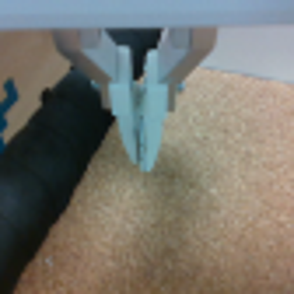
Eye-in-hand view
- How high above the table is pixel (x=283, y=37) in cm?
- Roughly 4.9 cm.
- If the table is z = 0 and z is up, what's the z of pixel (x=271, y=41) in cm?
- Roughly 4.2 cm.
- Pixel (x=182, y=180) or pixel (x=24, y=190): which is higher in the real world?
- Pixel (x=24, y=190).
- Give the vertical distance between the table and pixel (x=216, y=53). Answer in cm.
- Roughly 1.7 cm.
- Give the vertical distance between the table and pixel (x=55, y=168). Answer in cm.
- Roughly 4.4 cm.
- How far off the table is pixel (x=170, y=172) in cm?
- Roughly 0.0 cm.
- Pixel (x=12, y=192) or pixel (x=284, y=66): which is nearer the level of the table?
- Pixel (x=284, y=66).
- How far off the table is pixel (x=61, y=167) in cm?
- Roughly 4.1 cm.
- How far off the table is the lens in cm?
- Roughly 26.1 cm.
